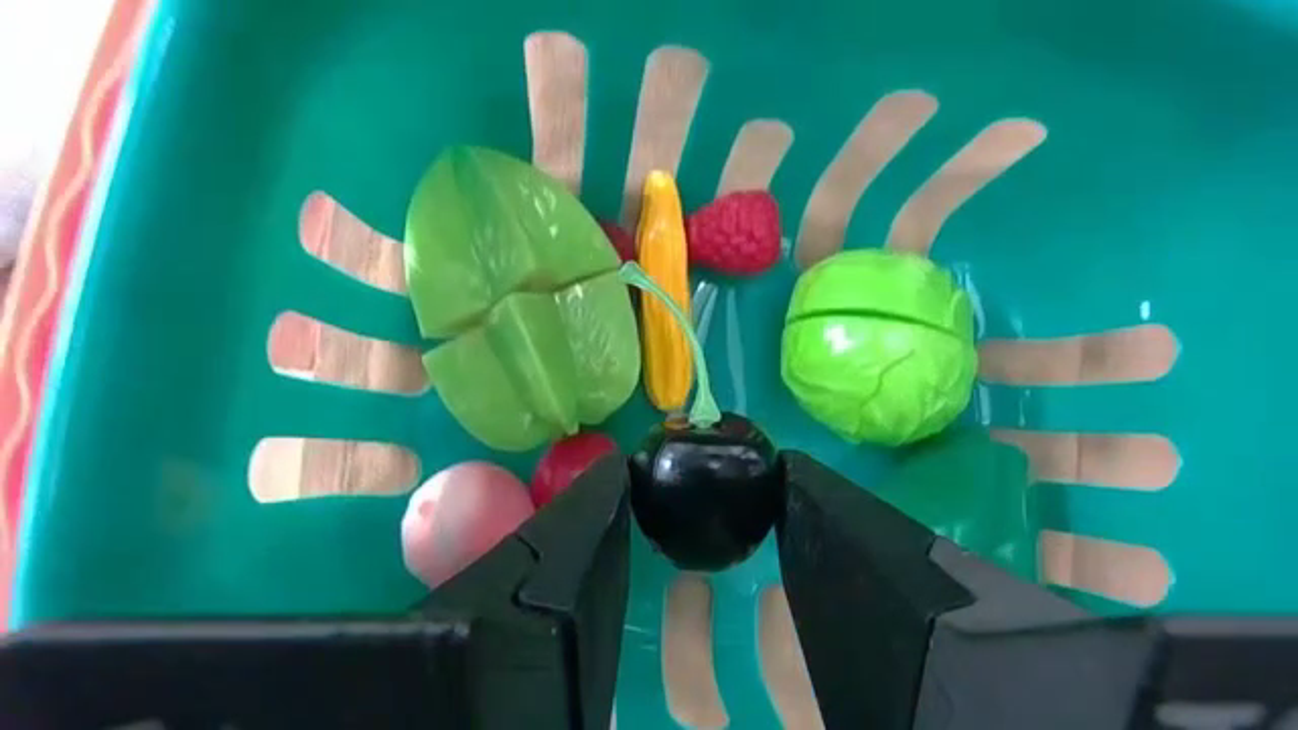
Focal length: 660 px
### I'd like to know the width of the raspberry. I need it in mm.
25

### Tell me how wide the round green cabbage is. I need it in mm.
48

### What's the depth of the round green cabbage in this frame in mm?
156

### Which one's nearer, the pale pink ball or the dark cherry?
dark cherry

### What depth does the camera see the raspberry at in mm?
175

